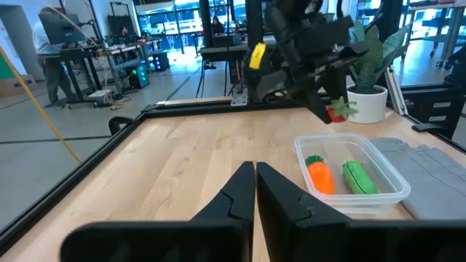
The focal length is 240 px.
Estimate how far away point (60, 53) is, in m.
3.579
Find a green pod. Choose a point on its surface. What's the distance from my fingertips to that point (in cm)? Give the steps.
Where the fingertips would meet: pixel (256, 174), depth ≈ 11.0 cm
Green pod: pixel (360, 182), depth ≈ 33.4 cm
Forward = object depth - fingertip depth = 33.4 - 11.0 = 22.4 cm
Right of the fingertips ≈ 16.9 cm
Down from the fingertips ≈ 5.1 cm
Total distance = √(forward² + right² + down²) = √(22.4² + 16.9² + 5.1²) = 28.5 cm
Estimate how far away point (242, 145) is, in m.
0.539
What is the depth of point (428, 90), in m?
0.684
